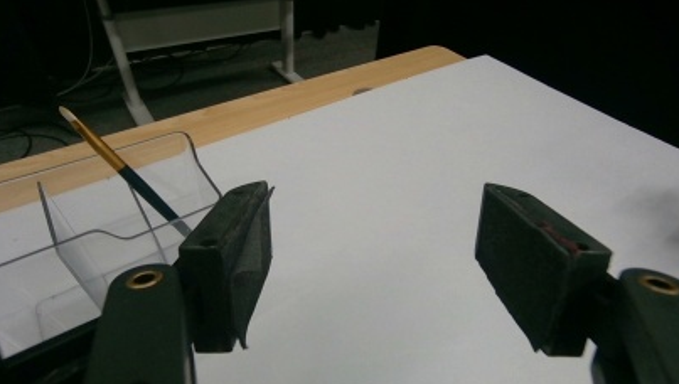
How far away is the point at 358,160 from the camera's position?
1.304 feet

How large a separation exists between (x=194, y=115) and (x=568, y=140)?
0.48 meters

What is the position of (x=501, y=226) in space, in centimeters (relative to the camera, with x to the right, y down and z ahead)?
(4.0, 0.8, 9.0)

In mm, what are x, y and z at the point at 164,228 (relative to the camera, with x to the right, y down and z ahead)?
(-98, 20, 205)

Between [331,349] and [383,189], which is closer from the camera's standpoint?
[331,349]

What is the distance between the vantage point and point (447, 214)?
35.2cm

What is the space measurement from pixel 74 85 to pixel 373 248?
1.89 m

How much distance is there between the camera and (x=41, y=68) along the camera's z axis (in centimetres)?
124.6

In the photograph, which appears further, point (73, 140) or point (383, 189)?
point (73, 140)

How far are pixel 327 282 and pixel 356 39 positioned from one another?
2.34m

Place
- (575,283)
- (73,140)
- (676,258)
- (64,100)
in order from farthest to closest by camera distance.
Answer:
(64,100), (73,140), (676,258), (575,283)

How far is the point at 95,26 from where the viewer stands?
1.59m

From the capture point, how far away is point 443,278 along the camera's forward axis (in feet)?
0.98

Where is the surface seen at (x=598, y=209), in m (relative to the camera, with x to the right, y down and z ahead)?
(0.270, 0.018, 0.377)

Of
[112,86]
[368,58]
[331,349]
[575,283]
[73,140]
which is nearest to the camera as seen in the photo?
[575,283]

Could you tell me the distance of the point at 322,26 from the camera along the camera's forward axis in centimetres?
236.4

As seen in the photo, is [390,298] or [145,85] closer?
[390,298]

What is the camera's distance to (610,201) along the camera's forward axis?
389mm

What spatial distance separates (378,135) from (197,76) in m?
1.69

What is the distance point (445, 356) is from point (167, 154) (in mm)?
236

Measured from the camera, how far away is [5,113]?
150.2cm

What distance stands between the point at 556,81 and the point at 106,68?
1.88m

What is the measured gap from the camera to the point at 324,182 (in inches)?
14.50
